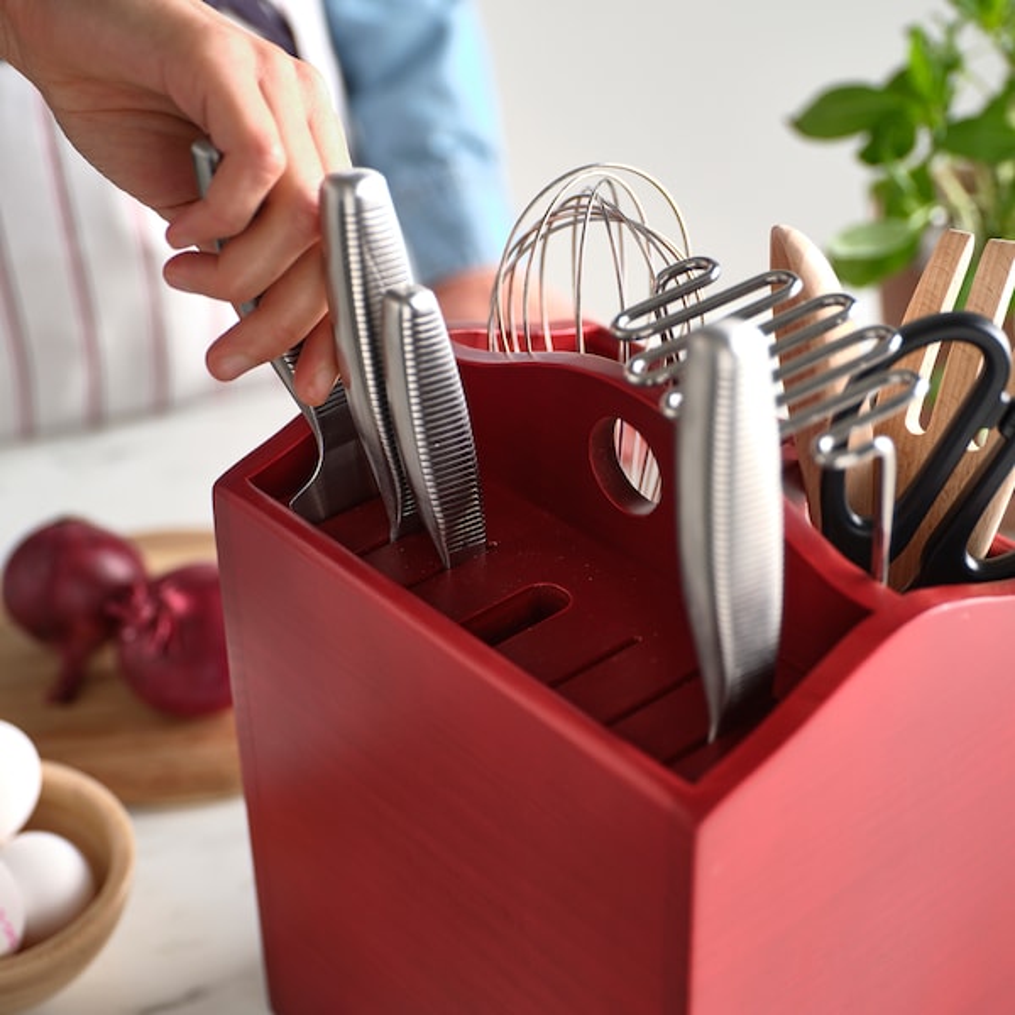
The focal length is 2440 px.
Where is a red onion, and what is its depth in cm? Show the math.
Position in the image: (178, 643)
Edges: (176, 570), (178, 714)
Apparent size = √((178 − 176)² + (714 − 570)²) = 144 px
Physical size ≈ 6.2 cm
Distance from the camera = focal length × physical size ÷ apparent size = 2440 × 6.2 ÷ 144 = 105.1 cm
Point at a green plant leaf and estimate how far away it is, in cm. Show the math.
Position in the image: (846, 112)
Edges: (792, 124), (900, 98)
Apparent size = √((900 − 792)² + (124 − 98)²) = 111 px
Physical size ≈ 5.6 cm
Distance from the camera = focal length × physical size ÷ apparent size = 2440 × 5.6 ÷ 111 = 123.1 cm
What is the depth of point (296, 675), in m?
0.797
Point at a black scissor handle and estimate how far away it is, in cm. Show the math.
Position in the image: (943, 447)
Edges: (848, 555), (990, 322)
Apparent size = √((990 − 848)² + (555 − 322)²) = 273 px
Physical size ≈ 8.2 cm
Distance from the camera = focal length × physical size ÷ apparent size = 2440 × 8.2 ÷ 273 = 73.3 cm
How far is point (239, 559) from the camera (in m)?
0.801
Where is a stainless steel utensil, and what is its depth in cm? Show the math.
Position in the image: (731, 515)
Edges: (728, 318), (735, 718)
Apparent size = √((735 − 728)² + (718 − 318)²) = 400 px
Physical size ≈ 10.9 cm
Distance from the camera = focal length × physical size ÷ apparent size = 2440 × 10.9 ÷ 400 = 66.5 cm
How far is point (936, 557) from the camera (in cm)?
75.1
